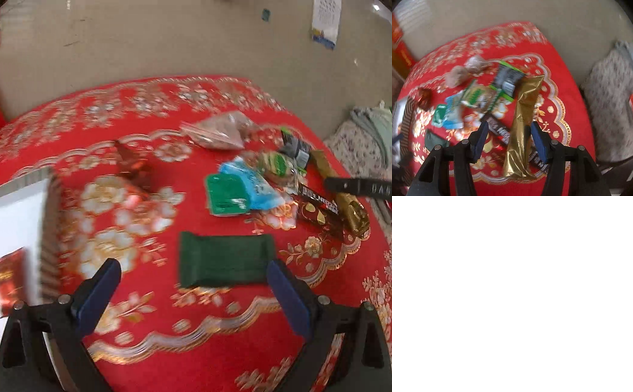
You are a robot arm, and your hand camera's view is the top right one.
Which is farther away in this picture, the long gold packet located at 523,123 or the spot at 576,88?
Answer: spot at 576,88
Looking at this photo, what's the depth of the spot at 515,171 (mm)? A rough figure will do.
Answer: 88
What depth would a depth sensor at the camera report for the spot at 441,44 (mm)? A rough figure will do.
Answer: 400
Looking at this photo, is the spot at 486,81 farther from the camera than the spot at 468,104? (Y/N)
Answer: Y
How far back from the lens is the spot at 498,154 (mm)? A rough figure will do.
Answer: 133
